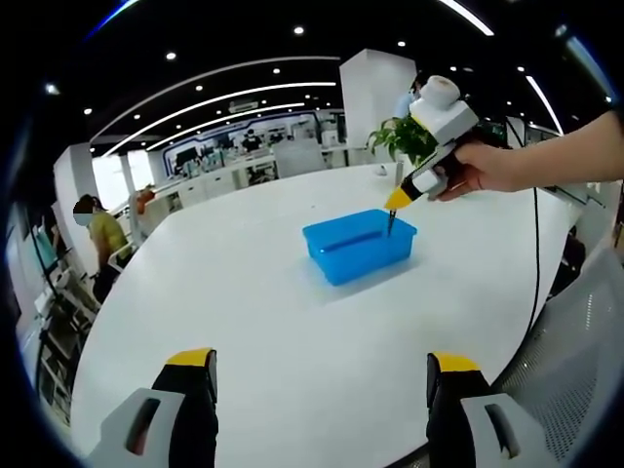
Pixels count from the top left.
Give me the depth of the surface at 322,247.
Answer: 38.2 centimeters.
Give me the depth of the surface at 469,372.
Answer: 6.9 centimeters.
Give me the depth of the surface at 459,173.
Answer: 20.2 centimeters.
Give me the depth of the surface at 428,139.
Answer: 54.1 centimeters.
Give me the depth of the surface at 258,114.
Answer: 431.5 centimeters.
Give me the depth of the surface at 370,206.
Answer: 56.9 centimeters.
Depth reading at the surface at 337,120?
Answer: 479.1 centimeters.
